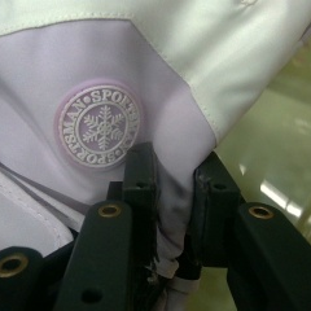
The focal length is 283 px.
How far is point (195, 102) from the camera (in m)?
0.08
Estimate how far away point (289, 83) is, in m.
0.24
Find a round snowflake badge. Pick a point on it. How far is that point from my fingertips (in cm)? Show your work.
Where the fingertips would meet: at (162, 171), depth ≈ 11.2 cm
Round snowflake badge: at (99, 127), depth ≈ 8.5 cm
Forward = object depth - fingertip depth = 8.5 - 11.2 = -2.7 cm
Right of the fingertips ≈ -2.1 cm
Down from the fingertips ≈ -1.5 cm
Total distance = √(forward² + right² + down²) = √((-2.7)² + (-2.1)² + (-1.5)²) = 3.7 cm
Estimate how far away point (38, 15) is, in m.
0.08
